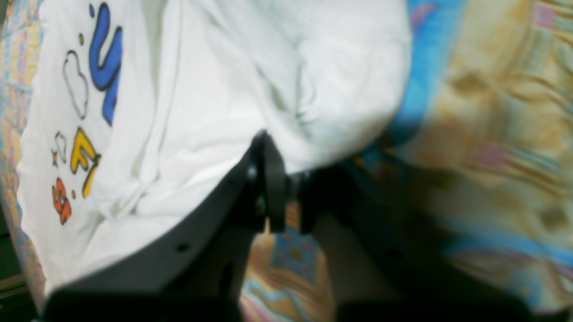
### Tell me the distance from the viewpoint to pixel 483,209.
approximately 8.3 centimeters

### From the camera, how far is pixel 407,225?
approximately 9.7 centimeters

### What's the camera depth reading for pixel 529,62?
approximately 7.1 centimeters

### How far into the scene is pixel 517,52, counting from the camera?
approximately 7.2 centimeters

